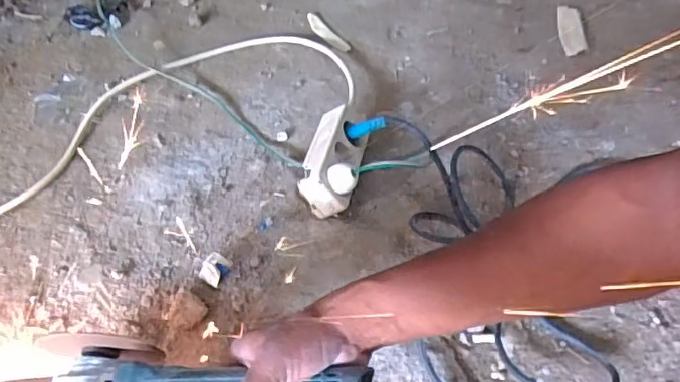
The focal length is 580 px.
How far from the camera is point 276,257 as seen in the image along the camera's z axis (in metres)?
0.66

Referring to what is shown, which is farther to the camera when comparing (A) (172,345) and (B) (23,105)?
(B) (23,105)

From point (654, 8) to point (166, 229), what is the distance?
33.19 inches

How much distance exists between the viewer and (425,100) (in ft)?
2.78

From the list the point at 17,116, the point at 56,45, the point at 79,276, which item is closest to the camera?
the point at 79,276

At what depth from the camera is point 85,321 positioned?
2.042ft

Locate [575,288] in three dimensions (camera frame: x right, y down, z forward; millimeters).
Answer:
(154, 64, 381)

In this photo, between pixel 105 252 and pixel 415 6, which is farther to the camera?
pixel 415 6

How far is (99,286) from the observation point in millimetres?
651

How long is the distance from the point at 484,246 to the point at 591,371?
267 millimetres

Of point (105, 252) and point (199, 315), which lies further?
point (105, 252)

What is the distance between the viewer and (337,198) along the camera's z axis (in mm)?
664

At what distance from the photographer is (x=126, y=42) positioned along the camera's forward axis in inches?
36.55

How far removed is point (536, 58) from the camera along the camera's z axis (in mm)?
897

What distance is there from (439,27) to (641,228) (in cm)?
66.8

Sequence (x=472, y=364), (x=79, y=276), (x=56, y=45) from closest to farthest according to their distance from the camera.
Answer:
(x=472, y=364) < (x=79, y=276) < (x=56, y=45)

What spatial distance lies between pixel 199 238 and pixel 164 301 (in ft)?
0.29

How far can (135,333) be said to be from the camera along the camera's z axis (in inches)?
24.51

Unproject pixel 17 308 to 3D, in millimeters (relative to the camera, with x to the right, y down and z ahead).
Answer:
(-351, 128, 632)

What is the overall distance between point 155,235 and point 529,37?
64.1cm

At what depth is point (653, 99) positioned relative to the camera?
0.81 meters

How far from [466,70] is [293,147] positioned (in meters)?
0.30

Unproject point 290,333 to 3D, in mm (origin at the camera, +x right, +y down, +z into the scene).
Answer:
(-34, 99, 402)
